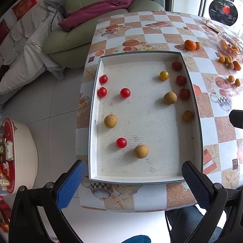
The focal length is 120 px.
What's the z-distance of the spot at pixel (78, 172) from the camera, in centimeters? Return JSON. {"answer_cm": 9.2}
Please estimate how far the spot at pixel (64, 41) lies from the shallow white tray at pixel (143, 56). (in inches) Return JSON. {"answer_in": 29.7}
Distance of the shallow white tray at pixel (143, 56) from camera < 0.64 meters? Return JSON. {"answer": true}
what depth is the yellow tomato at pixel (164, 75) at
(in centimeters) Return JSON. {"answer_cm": 23.4}
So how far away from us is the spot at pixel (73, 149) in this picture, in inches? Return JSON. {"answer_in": 34.9}
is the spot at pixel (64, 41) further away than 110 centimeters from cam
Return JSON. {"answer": false}
